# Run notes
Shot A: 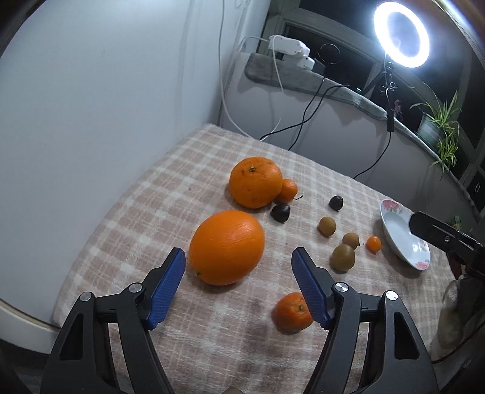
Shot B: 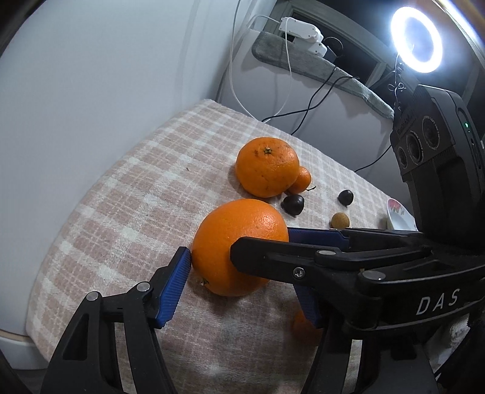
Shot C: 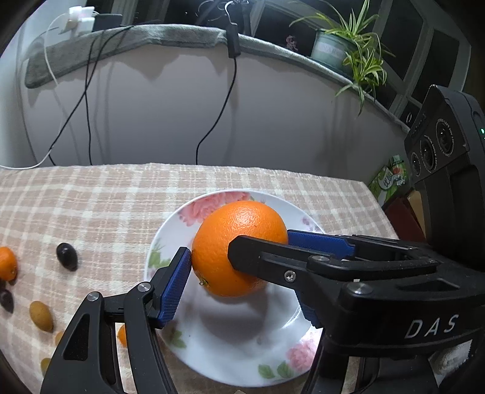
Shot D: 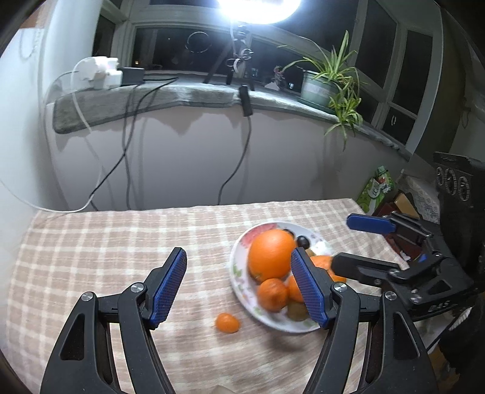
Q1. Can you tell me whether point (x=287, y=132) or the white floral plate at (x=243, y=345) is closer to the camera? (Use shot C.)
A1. The white floral plate at (x=243, y=345).

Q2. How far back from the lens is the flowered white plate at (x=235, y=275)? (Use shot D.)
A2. About 8.5 inches.

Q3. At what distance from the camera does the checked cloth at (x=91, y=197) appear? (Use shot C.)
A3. About 6.7 inches.

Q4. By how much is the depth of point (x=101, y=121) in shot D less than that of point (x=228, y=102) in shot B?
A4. 7.5 inches.

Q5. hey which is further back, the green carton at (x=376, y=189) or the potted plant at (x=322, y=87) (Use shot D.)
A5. The green carton.

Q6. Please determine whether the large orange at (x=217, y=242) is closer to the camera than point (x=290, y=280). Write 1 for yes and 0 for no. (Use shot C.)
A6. 0

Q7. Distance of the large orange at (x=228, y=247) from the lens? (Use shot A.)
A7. About 5.5 inches.

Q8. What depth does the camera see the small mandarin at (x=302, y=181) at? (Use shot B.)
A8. About 8.8 inches.

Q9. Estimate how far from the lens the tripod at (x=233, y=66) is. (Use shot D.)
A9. About 13.5 inches.

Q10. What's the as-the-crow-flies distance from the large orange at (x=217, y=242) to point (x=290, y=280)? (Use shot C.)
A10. About 2.0 inches.

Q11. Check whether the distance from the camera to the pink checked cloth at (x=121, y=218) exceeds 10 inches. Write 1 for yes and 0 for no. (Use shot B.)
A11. 0

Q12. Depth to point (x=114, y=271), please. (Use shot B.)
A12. About 4.3 inches.

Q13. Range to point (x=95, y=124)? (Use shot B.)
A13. About 4.6 inches.

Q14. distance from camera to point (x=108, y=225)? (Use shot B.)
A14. About 5.1 inches.

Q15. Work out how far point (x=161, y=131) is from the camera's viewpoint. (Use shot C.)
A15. About 13.6 inches.

